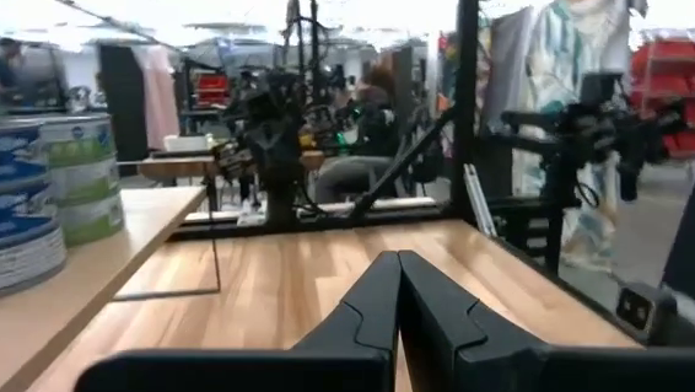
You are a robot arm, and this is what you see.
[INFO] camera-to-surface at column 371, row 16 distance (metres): 4.412
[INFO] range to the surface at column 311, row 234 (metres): 0.767
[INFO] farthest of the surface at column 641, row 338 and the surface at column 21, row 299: surface at column 641, row 338
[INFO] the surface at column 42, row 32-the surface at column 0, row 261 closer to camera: surface at column 0, row 261
